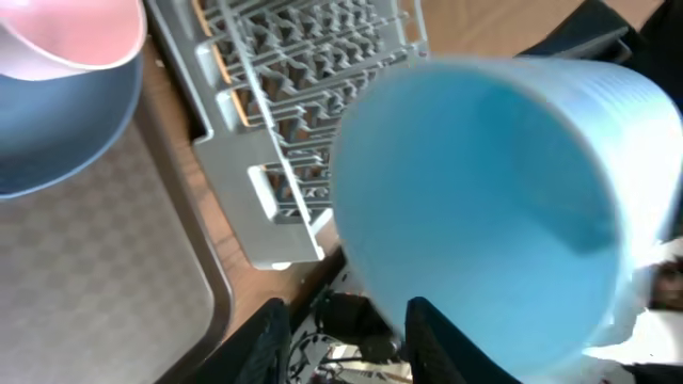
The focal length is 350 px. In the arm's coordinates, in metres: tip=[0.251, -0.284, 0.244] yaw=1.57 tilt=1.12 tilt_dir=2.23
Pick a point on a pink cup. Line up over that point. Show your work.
Pink cup: pixel (58, 36)
Going straight down, the gripper lands at: (14, 267)
Gap right in the image ≈ -0.001 m
Gap up in the image ≈ 0.151 m
Image right, in the arm's axes = (cos(yaw), sin(yaw)) = (cos(1.57), sin(1.57)) = (0.001, 1.000)
Image up, in the arm's axes = (-sin(yaw), cos(yaw)) = (-1.000, 0.001)
Move = gap right × image right + gap up × image up = -0.001 × (0.001, 1.000) + 0.151 × (-1.000, 0.001) = (-0.151, -0.001) m
Goal = tip + move = (0.251, -0.284) + (-0.151, -0.001) = (0.100, -0.285) m
Length of the move = √((-0.151)² + (-0.001)²) = 0.151 m
Lined up before the move (within 0.02 m)? 0.151 ≥ 0.02, so no
